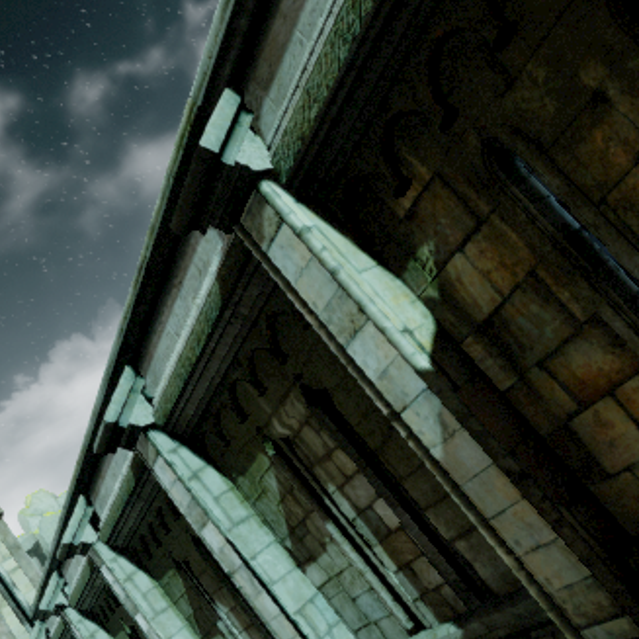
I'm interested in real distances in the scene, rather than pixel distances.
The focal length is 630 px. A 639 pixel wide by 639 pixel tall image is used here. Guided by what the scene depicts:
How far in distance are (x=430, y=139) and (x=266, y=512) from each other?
14.3ft

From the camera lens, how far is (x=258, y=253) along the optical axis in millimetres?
4749

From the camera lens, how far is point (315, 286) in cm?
450

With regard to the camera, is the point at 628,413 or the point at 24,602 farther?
the point at 24,602

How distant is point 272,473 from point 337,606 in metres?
1.63

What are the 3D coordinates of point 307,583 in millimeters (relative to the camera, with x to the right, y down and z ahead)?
(-123, 2898, 6523)

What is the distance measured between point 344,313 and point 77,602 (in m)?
10.3

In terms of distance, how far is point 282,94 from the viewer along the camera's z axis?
15.1 feet

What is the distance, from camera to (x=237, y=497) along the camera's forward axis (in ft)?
22.5

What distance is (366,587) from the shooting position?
5.89 m

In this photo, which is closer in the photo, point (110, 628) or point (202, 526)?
point (202, 526)

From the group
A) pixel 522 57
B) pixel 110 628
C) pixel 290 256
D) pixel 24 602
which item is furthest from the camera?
pixel 24 602

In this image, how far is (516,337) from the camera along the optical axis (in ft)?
13.2

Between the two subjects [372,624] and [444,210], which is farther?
[372,624]

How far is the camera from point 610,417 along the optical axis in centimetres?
375

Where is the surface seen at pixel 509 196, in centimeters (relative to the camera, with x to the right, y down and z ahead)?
(113, -70, 378)

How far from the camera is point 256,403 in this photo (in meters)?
6.13

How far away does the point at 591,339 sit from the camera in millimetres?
3697

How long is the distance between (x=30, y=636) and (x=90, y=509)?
24.2 feet

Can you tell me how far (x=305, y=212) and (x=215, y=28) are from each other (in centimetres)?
137

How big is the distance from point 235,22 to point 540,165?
232cm

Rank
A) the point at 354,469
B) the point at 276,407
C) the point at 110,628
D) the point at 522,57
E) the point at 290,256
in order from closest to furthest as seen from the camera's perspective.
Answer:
1. the point at 522,57
2. the point at 290,256
3. the point at 354,469
4. the point at 276,407
5. the point at 110,628

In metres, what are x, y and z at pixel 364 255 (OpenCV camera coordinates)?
(0.33, -0.43, 4.52)
